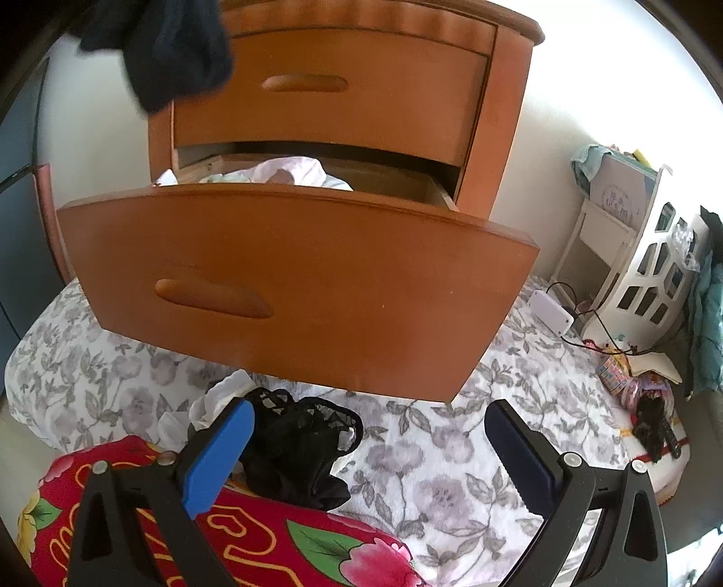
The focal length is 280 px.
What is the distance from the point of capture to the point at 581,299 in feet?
2.400

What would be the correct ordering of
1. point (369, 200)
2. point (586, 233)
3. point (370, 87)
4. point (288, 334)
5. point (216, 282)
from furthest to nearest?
point (586, 233) > point (370, 87) > point (288, 334) > point (216, 282) > point (369, 200)

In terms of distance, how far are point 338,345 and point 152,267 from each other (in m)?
0.147

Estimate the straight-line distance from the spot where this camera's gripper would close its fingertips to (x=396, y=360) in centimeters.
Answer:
6.2

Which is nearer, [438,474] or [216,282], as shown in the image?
[216,282]

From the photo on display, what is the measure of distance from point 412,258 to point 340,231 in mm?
39

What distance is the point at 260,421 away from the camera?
22.0 centimetres

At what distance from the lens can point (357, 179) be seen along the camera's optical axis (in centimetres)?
38.6

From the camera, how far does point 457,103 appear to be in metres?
0.222

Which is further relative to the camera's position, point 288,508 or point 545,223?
point 545,223

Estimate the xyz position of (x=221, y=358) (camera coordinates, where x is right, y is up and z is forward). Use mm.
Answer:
(-121, -34, 208)

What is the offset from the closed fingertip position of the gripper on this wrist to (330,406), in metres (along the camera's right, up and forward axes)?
(-0.035, -0.047, 0.123)

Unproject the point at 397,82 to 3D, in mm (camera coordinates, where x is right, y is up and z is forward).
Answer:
(34, 249, 215)

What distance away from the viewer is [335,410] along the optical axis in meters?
0.251

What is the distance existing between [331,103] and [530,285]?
653mm

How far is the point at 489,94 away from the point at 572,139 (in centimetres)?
53.6

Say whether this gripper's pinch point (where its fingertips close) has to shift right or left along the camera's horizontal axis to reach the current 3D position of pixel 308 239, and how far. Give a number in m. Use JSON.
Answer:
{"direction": "left", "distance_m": 0.030}

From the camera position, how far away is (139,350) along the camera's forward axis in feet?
1.082

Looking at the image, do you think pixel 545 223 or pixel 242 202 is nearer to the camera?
pixel 242 202

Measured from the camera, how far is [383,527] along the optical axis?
8.98 inches

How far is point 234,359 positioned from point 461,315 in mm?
174

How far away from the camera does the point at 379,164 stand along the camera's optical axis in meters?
0.382

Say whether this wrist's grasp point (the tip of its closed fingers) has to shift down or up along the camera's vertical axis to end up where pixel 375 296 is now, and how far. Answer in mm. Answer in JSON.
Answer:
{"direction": "up", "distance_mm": 48}

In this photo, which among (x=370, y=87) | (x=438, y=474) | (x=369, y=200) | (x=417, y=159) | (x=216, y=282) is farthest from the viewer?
(x=417, y=159)

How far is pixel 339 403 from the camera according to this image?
0.337 metres

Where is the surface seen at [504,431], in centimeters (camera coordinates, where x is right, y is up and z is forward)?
(5.2, -4.3, 8.8)

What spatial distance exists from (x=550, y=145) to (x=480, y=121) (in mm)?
493
